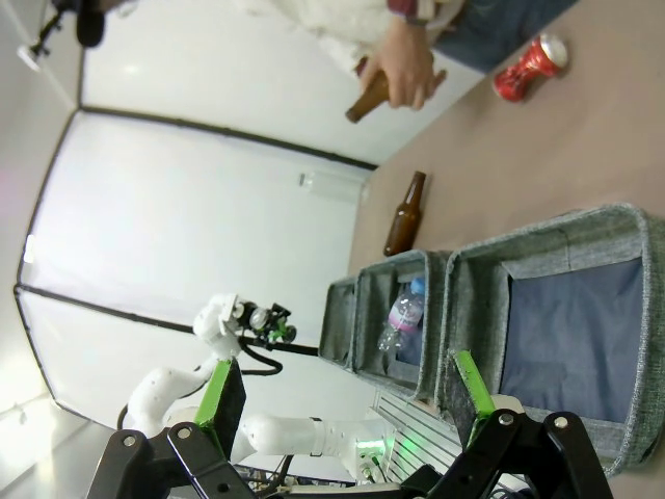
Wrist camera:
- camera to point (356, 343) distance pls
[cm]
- Roughly 74.6 centimetres.
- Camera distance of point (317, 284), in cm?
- Roughly 157.7 centimetres.
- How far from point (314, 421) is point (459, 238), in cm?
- Roughly 66.0 centimetres.
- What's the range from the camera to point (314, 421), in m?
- Roughly 0.978 metres.
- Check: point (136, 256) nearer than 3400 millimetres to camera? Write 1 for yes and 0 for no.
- 1
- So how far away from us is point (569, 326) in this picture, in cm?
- Roughly 34.4 centimetres.
